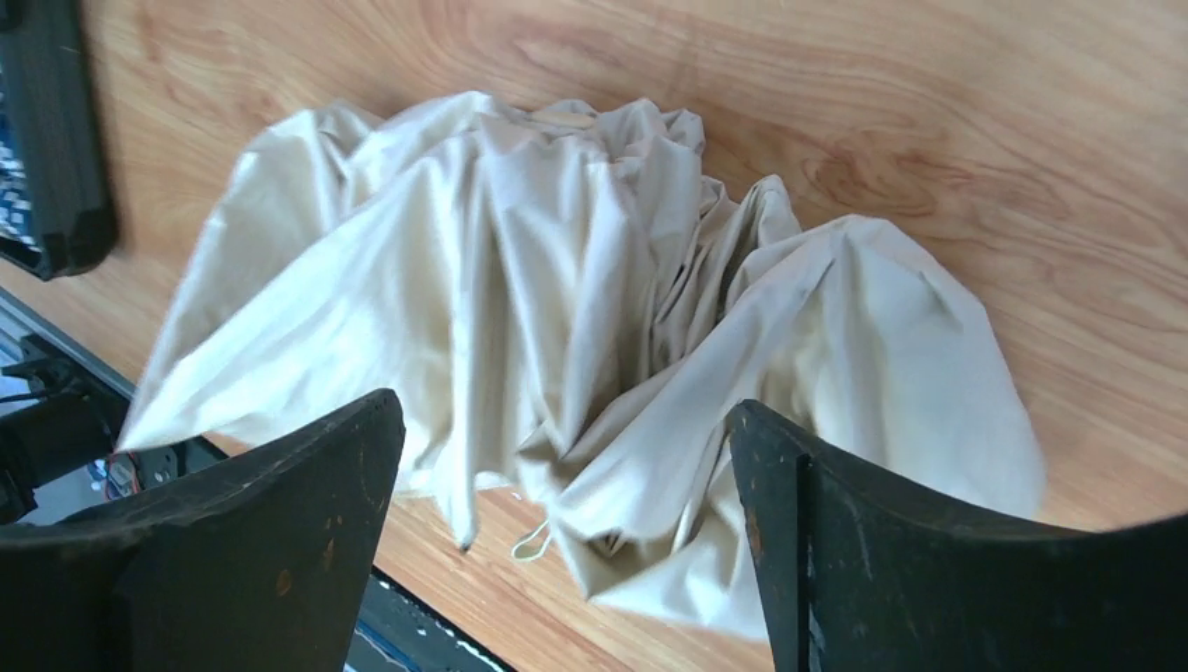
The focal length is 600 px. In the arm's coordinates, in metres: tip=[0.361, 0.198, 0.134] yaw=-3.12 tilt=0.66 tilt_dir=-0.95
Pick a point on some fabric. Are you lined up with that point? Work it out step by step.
Fabric: at (561, 280)
Where the gripper would land if lowered straight down: (594, 376)
Offset right in the picture ≈ -0.012 m
Offset up in the picture ≈ 0.024 m
Picture right, in the arm's axes = (cos(yaw), sin(yaw)) = (cos(-3.12), sin(-3.12)) = (-1.000, -0.022)
Picture up, in the arm's axes = (-sin(yaw), cos(yaw)) = (0.022, -1.000)
Move = offset right × picture right + offset up × picture up = -0.012 × (-1.000, -0.022) + 0.024 × (0.022, -1.000) = (0.013, -0.024) m
Target = tip + move = (0.361, 0.198) + (0.013, -0.024) = (0.374, 0.174) m
Distance to move = √(0.013² + (-0.024)²) = 0.027 m
Lined up (within 0.02 m)? 0.027 ≥ 0.02, so no
